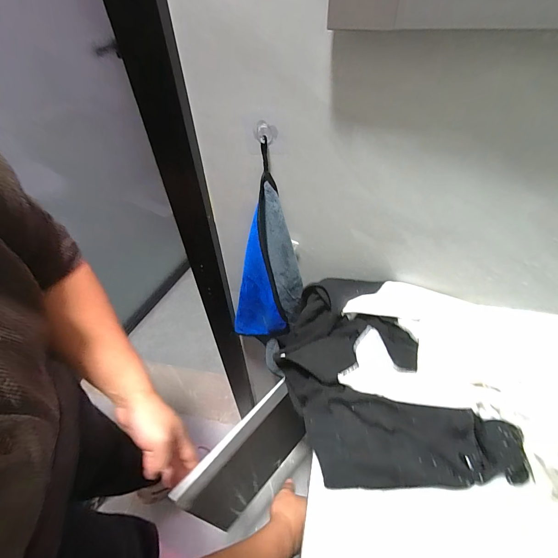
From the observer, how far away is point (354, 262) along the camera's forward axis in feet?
1.45

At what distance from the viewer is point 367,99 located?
286 millimetres

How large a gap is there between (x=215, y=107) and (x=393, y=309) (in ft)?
1.05

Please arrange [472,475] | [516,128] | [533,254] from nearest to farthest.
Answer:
[516,128] → [472,475] → [533,254]

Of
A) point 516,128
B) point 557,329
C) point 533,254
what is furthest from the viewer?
point 557,329

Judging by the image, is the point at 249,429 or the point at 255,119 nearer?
the point at 255,119

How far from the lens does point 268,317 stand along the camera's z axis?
51.4cm

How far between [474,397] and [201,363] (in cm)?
107.0

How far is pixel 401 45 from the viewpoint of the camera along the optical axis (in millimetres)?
239

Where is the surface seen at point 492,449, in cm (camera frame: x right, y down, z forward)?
(22.6, 18.1, 32.1)

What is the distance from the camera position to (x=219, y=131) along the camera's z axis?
13.63 inches

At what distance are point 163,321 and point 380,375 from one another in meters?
1.27

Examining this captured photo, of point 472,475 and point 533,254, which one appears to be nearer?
point 472,475

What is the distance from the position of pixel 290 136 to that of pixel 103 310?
291 mm

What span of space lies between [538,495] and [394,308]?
0.25 metres

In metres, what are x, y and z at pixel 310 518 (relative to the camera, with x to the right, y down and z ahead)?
(0.031, 0.235, 0.296)

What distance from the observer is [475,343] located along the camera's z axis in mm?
416

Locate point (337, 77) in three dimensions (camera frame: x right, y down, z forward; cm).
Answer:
(5.3, -18.4, 27.6)

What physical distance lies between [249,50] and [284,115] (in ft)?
0.21

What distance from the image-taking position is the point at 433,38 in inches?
9.04

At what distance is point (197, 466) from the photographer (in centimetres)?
39.2

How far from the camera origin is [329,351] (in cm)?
37.9
